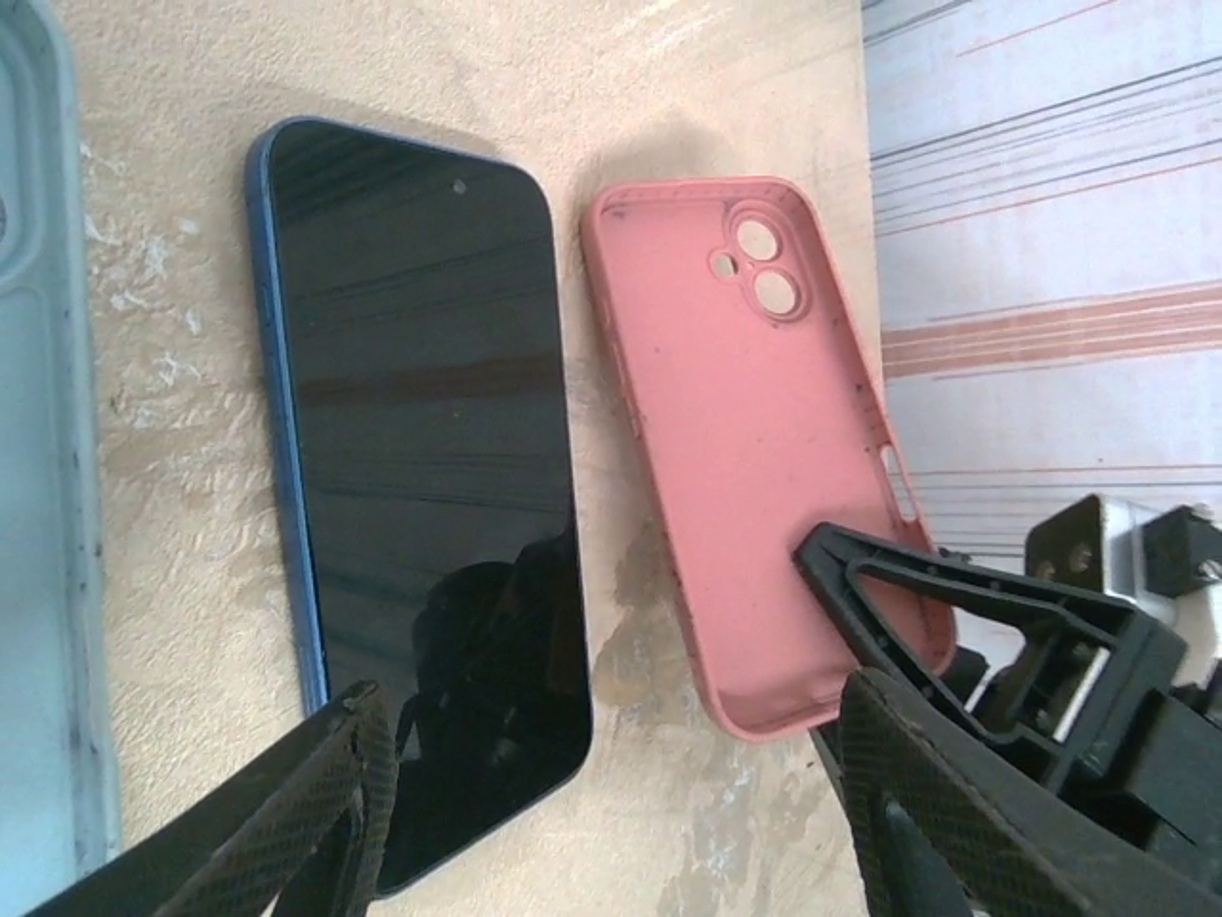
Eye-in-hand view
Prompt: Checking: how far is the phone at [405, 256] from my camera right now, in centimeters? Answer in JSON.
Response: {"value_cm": 14.9}

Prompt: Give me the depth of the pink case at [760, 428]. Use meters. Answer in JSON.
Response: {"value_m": 0.209}

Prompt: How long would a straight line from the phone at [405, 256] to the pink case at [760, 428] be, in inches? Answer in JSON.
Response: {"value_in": 4.3}

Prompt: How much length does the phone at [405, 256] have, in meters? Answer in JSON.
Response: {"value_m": 0.146}

